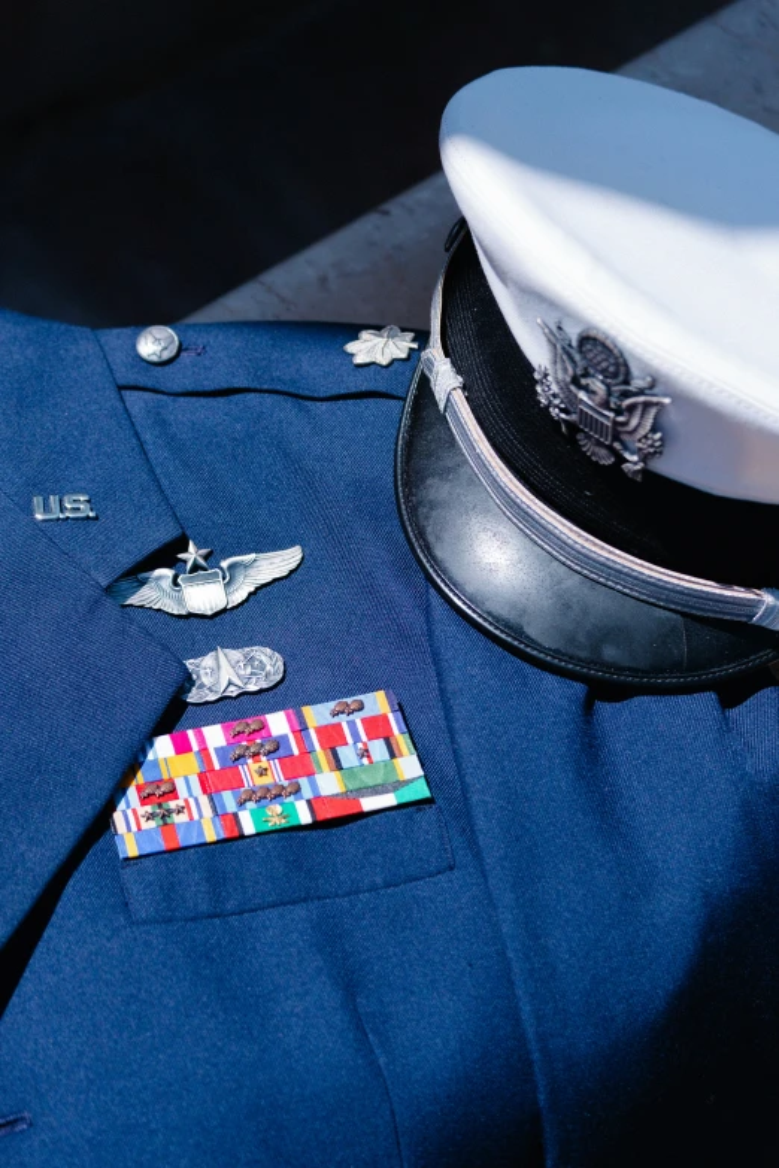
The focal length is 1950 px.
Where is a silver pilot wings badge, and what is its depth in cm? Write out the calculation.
Position in the image: (205, 582)
Opposite edges: (114, 598), (299, 563)
Apparent size = sqrt((299 - 114)^2 + (598 - 563)^2) = 188 px
Real size ≈ 6.9 cm
Depth = focal length * real size / apparent size = 1950 * 6.9 / 188 = 71.6 cm
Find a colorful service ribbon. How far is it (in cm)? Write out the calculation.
Position in the image: (267, 774)
Opposite edges: (115, 810), (411, 742)
Apparent size = sqrt((411 - 115)^2 + (810 - 742)^2) = 304 px
Real size ≈ 10.6 cm
Depth = focal length * real size / apparent size = 1950 * 10.6 / 304 = 68.0 cm
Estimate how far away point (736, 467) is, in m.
0.624
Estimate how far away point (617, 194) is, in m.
0.632
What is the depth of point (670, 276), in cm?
61.8
